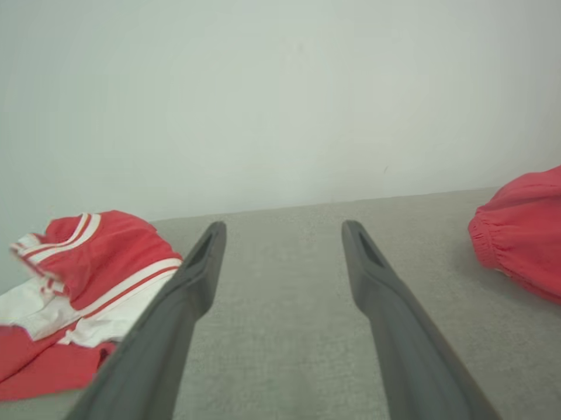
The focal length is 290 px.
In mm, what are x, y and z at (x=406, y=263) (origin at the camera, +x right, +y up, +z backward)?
(138, -59, -309)

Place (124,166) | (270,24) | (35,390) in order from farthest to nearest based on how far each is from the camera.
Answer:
(124,166) > (270,24) > (35,390)

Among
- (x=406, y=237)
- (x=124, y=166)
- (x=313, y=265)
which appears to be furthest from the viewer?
(x=124, y=166)

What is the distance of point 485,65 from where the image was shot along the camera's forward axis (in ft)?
1.879

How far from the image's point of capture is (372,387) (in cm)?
19.9

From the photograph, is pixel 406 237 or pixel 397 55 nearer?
pixel 406 237

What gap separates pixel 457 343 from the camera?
222 mm

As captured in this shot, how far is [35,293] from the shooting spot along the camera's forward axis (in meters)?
0.264

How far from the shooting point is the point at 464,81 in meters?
0.582

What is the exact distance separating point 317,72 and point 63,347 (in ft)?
1.851

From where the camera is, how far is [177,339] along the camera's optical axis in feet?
0.226

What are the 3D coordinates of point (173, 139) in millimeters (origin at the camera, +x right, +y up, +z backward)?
(-217, 143, -582)

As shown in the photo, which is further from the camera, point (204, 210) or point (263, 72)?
point (204, 210)

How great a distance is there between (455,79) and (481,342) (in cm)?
55.1

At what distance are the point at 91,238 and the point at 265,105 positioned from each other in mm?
409

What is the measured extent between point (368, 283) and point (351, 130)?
0.565 m

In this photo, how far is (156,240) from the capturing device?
303 millimetres

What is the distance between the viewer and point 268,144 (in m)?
0.602

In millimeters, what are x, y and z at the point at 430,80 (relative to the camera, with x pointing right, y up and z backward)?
(300, 260, -576)

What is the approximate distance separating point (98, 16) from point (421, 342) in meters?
0.665

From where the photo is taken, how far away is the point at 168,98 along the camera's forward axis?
0.551 meters

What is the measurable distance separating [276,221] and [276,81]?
29.4 centimetres

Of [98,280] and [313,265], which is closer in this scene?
[98,280]
